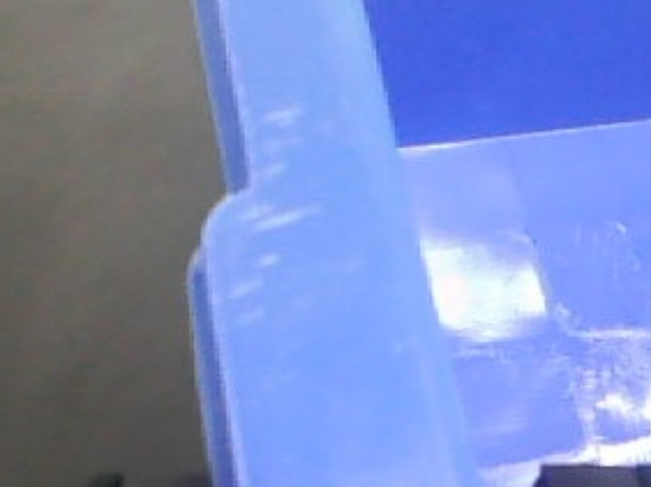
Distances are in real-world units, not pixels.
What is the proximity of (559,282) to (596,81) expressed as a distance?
5.8cm

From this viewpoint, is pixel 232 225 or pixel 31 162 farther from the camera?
pixel 31 162

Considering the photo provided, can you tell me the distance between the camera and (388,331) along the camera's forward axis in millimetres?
103

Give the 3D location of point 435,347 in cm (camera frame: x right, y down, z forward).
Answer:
(1.0, 0.9, 10.2)

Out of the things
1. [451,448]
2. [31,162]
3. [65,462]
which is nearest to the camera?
[451,448]

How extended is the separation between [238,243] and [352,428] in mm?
22

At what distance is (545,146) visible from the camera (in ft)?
1.085

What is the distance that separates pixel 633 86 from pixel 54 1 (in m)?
0.487

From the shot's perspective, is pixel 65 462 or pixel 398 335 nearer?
pixel 398 335

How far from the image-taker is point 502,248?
12.34 inches

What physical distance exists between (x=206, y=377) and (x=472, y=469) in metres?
0.026

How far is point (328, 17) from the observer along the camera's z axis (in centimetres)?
11.8

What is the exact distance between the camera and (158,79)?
678 mm

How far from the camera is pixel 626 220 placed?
0.321 meters

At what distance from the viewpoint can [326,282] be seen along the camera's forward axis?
0.106 metres

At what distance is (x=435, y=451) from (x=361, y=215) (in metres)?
0.025

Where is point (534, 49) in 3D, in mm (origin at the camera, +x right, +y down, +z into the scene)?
(55, -51, 302)

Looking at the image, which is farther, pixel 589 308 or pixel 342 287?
pixel 589 308

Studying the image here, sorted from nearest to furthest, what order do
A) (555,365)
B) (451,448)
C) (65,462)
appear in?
1. (451,448)
2. (555,365)
3. (65,462)

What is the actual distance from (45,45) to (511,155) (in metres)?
0.441

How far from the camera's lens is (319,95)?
11.6 cm

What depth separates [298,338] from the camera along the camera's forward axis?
4.04 inches

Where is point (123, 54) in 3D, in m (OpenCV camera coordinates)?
(-0.122, -0.114, 0.693)
